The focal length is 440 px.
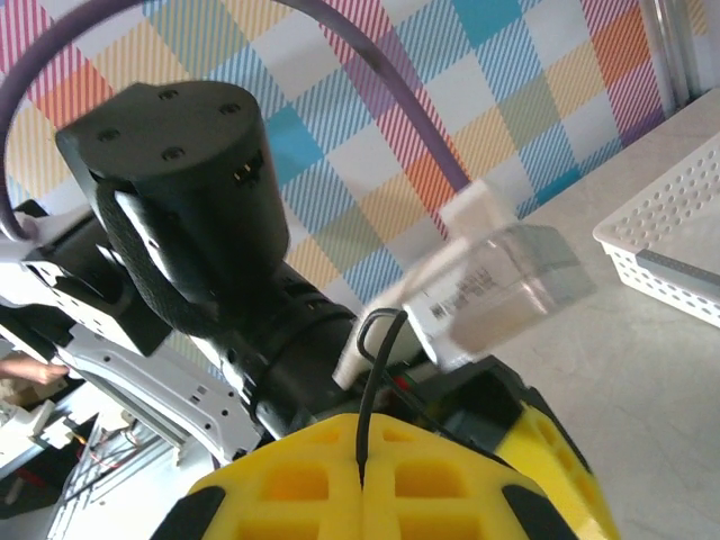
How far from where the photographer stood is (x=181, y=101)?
0.153 metres

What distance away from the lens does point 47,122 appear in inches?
21.66

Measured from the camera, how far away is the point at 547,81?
680 mm

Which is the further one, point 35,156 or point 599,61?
point 599,61

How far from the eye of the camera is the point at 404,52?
0.614 metres

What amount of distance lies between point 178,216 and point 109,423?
3.181 ft

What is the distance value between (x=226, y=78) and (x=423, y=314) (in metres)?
0.556

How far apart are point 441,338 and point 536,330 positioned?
17.36 inches

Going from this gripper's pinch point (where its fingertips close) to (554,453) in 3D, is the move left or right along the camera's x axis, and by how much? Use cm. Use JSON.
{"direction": "right", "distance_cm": 7.4}

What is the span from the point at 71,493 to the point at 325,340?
3.060 feet

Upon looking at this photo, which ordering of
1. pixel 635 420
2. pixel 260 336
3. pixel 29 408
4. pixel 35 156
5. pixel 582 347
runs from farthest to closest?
pixel 29 408, pixel 35 156, pixel 582 347, pixel 635 420, pixel 260 336

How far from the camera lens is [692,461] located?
339mm

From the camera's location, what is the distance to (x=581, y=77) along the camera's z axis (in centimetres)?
69.0

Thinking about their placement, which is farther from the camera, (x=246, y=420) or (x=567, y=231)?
(x=567, y=231)

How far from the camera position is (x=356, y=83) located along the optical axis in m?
0.615

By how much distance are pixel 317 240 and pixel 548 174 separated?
406mm

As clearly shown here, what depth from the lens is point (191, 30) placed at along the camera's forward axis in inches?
21.53

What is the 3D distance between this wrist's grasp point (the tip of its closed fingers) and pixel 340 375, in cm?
6.1

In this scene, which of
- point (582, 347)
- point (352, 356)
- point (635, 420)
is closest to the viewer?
point (352, 356)

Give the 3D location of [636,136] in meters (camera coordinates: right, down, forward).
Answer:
(0.488, -0.234, 0.759)

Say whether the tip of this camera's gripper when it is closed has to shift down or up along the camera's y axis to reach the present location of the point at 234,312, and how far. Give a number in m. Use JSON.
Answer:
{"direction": "up", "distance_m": 0.019}

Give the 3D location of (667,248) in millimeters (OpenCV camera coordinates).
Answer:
(351, -26, 492)

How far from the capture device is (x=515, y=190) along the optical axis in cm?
74.2

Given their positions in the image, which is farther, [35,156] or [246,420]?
[35,156]

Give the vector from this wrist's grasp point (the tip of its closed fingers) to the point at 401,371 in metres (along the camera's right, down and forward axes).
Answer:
(0.015, 0.001, 0.068)

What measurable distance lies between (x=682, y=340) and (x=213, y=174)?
0.460 m

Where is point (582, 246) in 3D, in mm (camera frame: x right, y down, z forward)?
(298, -32, 576)
